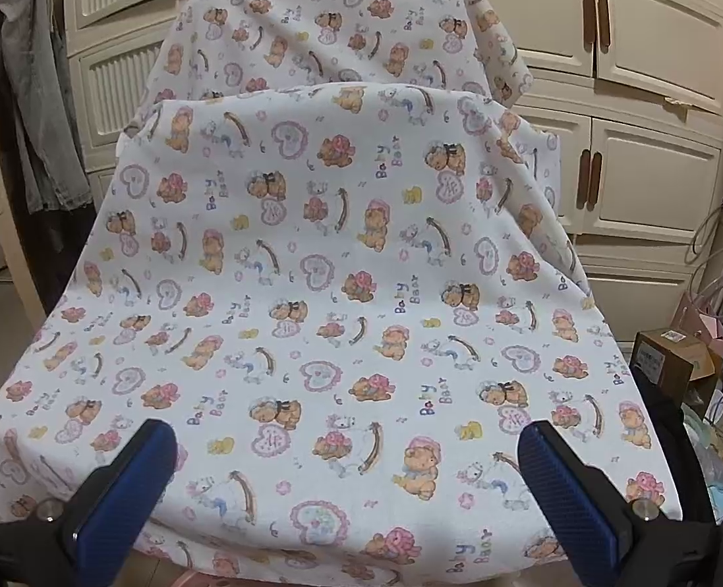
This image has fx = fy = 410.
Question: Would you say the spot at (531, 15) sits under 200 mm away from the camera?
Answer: Nope.

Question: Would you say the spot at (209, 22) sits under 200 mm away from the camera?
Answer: Nope.

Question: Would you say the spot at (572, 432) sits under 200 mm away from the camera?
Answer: Nope.

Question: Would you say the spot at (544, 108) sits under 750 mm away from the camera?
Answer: Yep.

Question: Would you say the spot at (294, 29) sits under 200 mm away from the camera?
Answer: Nope.

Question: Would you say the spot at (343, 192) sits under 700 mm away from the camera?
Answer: Yep.

